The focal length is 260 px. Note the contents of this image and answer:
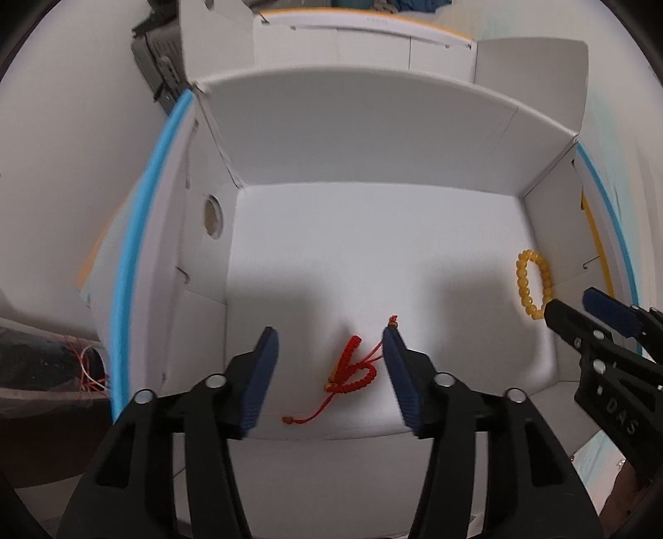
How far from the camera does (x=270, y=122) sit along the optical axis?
160 mm

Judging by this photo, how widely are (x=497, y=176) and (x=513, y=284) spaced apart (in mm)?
113

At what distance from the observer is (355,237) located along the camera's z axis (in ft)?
0.711

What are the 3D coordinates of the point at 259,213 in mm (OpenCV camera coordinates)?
(-63, -54, 222)

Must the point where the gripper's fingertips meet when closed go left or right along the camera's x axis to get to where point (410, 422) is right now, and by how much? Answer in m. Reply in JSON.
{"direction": "right", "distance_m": 0.027}

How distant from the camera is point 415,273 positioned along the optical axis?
20.8cm

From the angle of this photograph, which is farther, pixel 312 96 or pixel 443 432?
pixel 312 96

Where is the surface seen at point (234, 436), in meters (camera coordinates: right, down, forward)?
(-0.029, 0.050, 0.062)

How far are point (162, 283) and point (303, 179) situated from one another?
0.162 metres

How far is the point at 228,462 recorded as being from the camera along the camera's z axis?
0.159 ft

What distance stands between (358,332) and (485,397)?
0.129m

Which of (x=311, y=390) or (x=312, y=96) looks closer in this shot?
(x=312, y=96)

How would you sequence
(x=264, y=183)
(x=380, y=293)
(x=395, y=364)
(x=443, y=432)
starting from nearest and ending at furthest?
(x=443, y=432) < (x=395, y=364) < (x=380, y=293) < (x=264, y=183)

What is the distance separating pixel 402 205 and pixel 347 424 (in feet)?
0.644

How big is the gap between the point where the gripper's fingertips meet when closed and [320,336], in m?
0.063

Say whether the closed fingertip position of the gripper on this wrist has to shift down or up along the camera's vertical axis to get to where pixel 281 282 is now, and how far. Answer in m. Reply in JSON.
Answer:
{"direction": "up", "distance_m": 0.026}

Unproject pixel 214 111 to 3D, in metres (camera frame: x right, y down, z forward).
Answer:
(-0.081, -0.114, 0.141)

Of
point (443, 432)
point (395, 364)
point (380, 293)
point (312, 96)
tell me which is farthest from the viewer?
point (380, 293)

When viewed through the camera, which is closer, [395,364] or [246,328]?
[395,364]

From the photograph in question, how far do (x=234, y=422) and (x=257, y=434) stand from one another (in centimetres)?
13.7

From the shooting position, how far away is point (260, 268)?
207mm

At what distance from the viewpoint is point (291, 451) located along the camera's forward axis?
14.6 centimetres

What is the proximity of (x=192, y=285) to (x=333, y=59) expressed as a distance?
351 mm

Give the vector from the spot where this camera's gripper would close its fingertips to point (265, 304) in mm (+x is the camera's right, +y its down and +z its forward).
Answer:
(-50, -9, 67)

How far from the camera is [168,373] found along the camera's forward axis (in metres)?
0.105

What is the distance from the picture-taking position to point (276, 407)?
17.3cm

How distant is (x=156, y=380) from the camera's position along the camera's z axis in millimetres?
93
